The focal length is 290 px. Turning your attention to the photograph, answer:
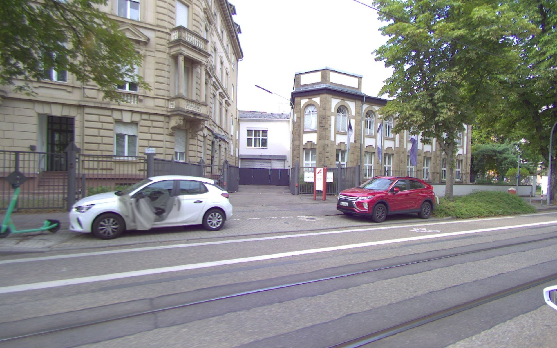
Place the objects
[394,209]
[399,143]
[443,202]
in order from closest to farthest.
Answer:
[394,209] → [443,202] → [399,143]

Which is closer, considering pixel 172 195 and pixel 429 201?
pixel 172 195

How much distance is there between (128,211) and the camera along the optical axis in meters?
6.93

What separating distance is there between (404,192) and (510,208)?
8032 mm

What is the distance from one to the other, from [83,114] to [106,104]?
47.7 inches

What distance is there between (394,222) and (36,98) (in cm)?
1733

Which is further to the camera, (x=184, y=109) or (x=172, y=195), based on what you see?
(x=184, y=109)

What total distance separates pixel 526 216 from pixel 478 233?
657 centimetres

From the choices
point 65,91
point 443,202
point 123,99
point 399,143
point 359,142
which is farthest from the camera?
point 399,143

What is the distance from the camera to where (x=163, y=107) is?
16760mm

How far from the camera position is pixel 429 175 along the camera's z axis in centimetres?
2916

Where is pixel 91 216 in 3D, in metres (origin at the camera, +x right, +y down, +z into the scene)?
(-4.44, 0.92, 6.70)

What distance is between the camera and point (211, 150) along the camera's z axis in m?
24.9

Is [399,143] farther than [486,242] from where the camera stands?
Yes

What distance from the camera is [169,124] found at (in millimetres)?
16896

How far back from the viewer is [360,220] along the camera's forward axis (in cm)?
1013

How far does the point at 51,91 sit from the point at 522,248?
64.0 ft

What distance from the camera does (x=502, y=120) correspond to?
79.1 feet

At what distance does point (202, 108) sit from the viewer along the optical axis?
1815cm

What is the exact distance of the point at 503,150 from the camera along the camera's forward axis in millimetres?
34963

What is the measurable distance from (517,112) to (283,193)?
18.6 m

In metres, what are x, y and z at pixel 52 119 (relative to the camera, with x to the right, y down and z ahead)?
(-12.75, -3.01, 15.95)

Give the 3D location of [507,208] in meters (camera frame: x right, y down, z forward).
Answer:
(11.62, 1.60, 14.60)
